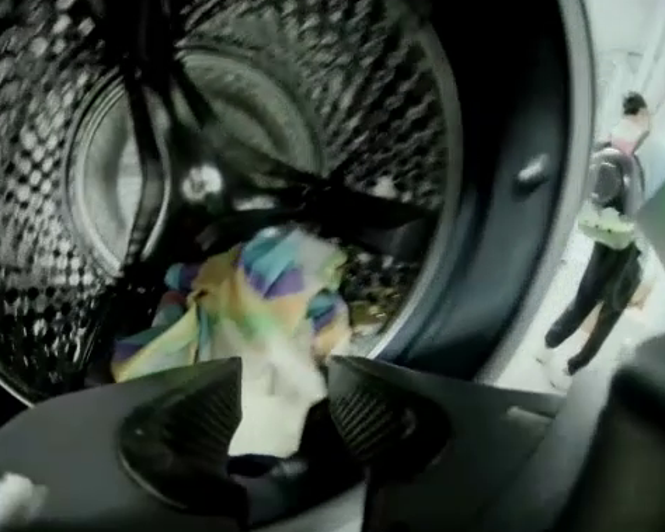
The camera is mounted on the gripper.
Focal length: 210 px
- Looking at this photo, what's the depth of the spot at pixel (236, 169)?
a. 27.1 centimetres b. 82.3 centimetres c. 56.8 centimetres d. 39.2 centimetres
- d
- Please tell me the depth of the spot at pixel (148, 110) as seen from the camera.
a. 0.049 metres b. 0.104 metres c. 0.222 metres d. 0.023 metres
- c
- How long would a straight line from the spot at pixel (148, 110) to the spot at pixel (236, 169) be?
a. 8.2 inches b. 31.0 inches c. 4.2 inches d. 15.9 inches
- a
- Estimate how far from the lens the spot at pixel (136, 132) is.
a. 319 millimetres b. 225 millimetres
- b
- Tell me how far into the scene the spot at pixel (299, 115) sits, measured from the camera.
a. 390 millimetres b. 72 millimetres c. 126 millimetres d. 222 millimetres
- a
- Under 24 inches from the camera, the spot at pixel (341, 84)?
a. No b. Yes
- b
